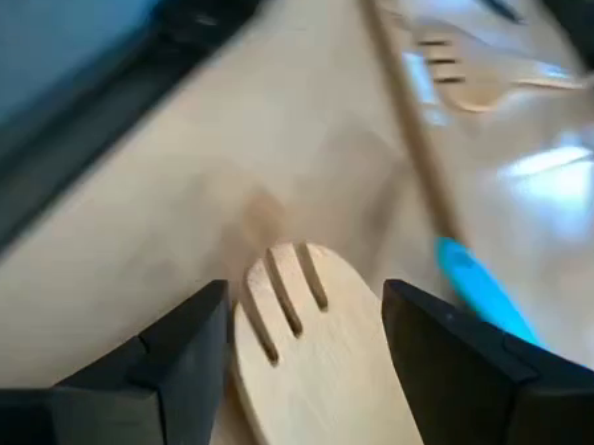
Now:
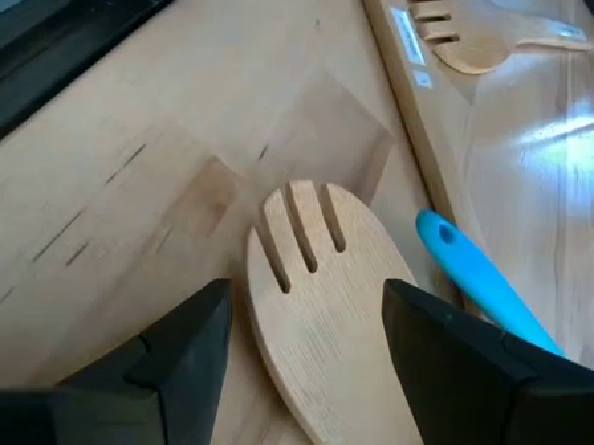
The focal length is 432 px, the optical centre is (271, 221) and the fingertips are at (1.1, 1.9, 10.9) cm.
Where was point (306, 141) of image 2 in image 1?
[332, 180]
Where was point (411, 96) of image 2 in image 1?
[424, 132]
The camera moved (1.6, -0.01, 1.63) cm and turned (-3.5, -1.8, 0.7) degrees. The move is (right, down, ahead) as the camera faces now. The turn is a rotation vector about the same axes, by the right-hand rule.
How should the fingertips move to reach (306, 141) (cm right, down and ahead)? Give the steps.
Match in image 1: (332, 180)
Lens distortion: small
With the camera's turn undone = (332, 180) rotated by (3.5, 1.8, -0.7) degrees = (346, 152)
Parallax in x = 346 - 306 = 40 px
Pixels from centre = 346 - 271 = 75 px
Depth = (focal length * move right - pixels from centre * move ahead) / parallax = (432 * 1.6 - 75 * 1.63) / 40 = (691.2 - 122.25) / 40 = 568.95 / 40 = 14.2 cm
Right of the camera = (x - centre x) * depth / focal length = (306 - 271) * 14.2 / 432 = 1.2 cm
Down from the camera = (y - centre y) * depth / focal length = (141 - 221) * 14.2 / 432 = -2.6 cm
From the fingertips = (right, down, depth) - fingertips = (1.2, -2.6, 14.2) - (1.1, 1.9, 10.9) = (0.1, -4.5, 3.3) cm
Between the fingers? no
